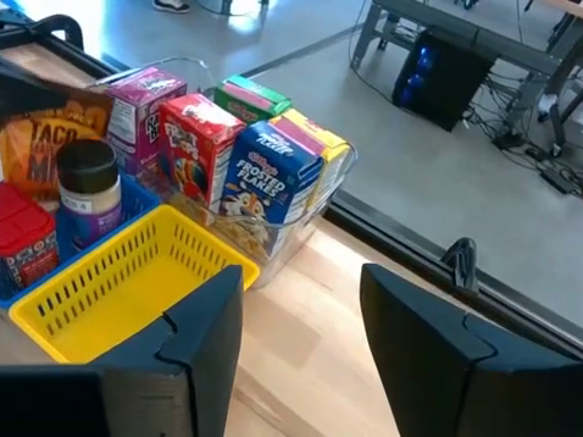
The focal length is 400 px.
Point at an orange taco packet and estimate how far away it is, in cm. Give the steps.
Location: (35, 133)
Edges: (10, 182), (79, 89)
Span in the image = √((79 − 10)² + (182 − 89)²) = 116 px
True span ≈ 9.3 cm
Distance from the camera = focal length × true span ÷ span in the image = 400 × 9.3 ÷ 116 = 32.1 cm
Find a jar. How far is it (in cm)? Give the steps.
Location: (89, 181)
Edges: (83, 140), (97, 239)
Span in the image = √((97 − 83)² + (239 − 140)²) = 100 px
True span ≈ 8.2 cm
Distance from the camera = focal length × true span ÷ span in the image = 400 × 8.2 ÷ 100 = 32.8 cm
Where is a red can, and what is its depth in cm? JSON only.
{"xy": [9, 226], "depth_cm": 28.2}
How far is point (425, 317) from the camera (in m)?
0.073
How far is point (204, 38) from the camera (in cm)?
284.8
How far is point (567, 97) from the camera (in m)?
3.120
